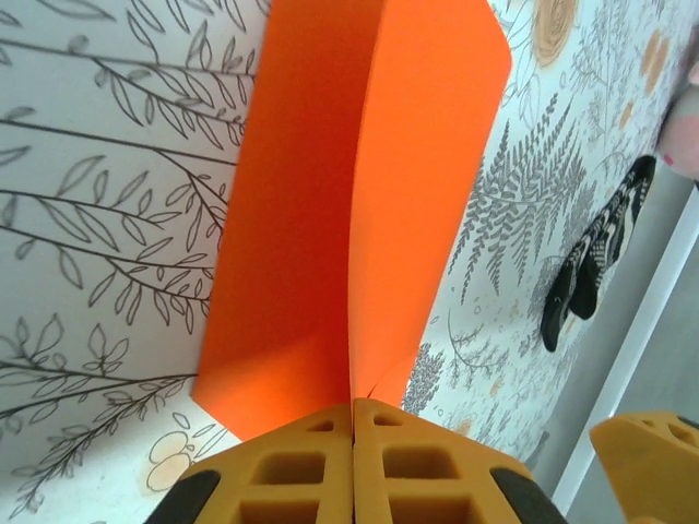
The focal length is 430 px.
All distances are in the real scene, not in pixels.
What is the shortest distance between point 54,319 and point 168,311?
0.063 ft

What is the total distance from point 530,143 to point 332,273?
0.136 meters

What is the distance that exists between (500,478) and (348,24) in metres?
0.078

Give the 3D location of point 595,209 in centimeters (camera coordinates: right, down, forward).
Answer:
(19.1, -4.0, 32.4)

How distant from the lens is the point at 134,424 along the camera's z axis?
0.281ft

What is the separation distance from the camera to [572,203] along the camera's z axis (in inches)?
10.62

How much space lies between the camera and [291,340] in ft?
0.305

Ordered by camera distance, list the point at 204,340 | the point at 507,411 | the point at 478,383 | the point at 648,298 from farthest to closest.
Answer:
1. the point at 648,298
2. the point at 507,411
3. the point at 478,383
4. the point at 204,340

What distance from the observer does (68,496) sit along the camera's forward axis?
0.080 m

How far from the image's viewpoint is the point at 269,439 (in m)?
0.073

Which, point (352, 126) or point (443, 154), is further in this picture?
point (443, 154)

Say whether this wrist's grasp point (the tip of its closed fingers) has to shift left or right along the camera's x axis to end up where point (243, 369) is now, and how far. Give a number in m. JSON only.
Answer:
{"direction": "left", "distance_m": 0.024}

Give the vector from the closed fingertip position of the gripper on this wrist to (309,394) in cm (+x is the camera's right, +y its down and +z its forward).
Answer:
(-1.0, -0.5, 0.4)

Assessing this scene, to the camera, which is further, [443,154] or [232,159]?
[443,154]

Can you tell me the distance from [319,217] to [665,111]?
455 mm

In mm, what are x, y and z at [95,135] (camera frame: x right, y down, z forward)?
(-36, -18, 62)

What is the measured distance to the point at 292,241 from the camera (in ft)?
0.284

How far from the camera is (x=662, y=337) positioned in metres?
0.576

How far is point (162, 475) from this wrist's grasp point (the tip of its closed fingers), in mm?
45

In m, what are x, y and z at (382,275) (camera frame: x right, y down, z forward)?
(0.011, 0.004, 0.123)

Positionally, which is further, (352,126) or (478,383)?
(478,383)

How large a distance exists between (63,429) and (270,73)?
0.073 m

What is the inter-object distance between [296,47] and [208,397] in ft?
0.244

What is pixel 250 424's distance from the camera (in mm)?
99

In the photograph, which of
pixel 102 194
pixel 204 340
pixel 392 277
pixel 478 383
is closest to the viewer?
pixel 102 194

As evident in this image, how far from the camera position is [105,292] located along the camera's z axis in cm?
7.2

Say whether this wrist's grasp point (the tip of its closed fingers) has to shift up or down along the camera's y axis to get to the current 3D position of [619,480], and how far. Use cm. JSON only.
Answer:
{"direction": "down", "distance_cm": 5.3}
